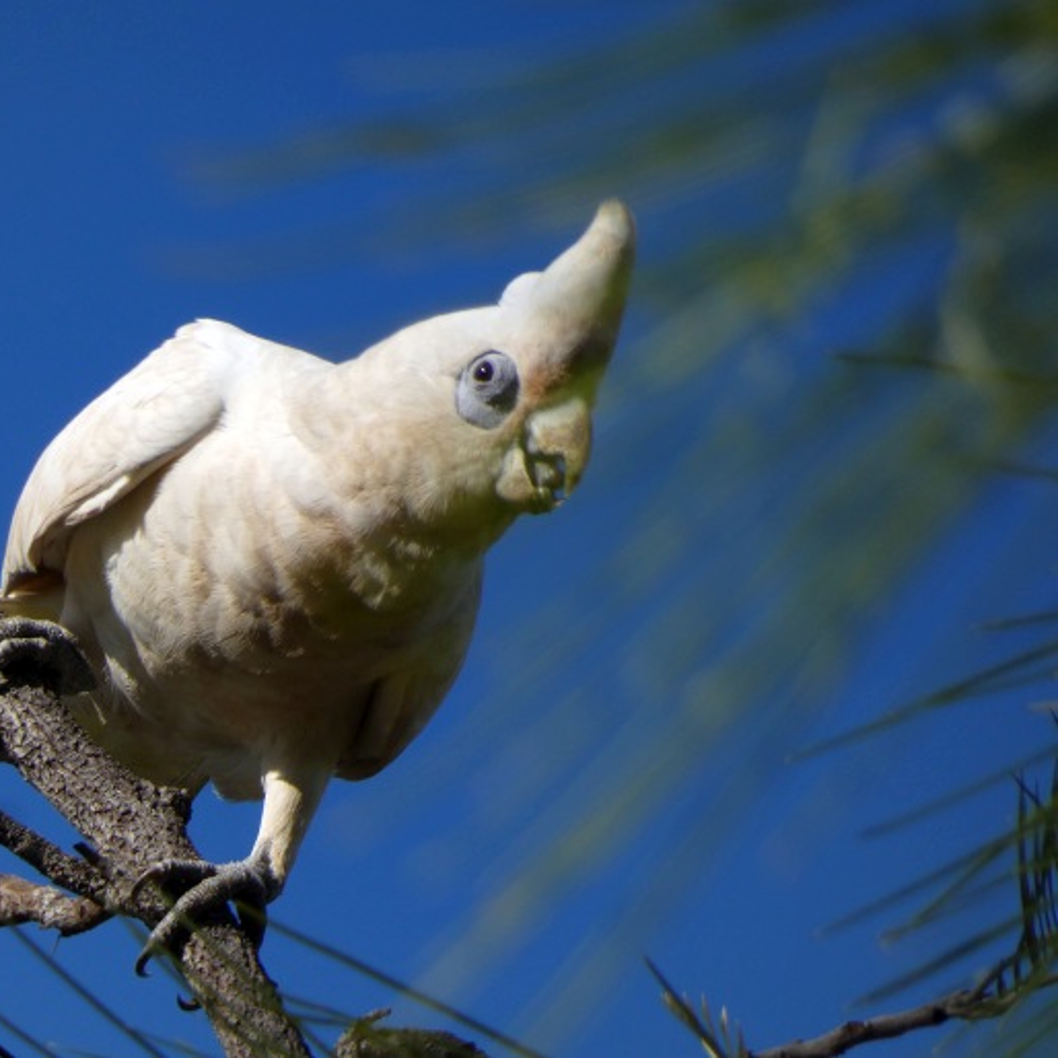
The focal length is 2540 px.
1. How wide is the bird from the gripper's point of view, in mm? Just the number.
134
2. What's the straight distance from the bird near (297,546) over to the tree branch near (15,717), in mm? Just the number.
108
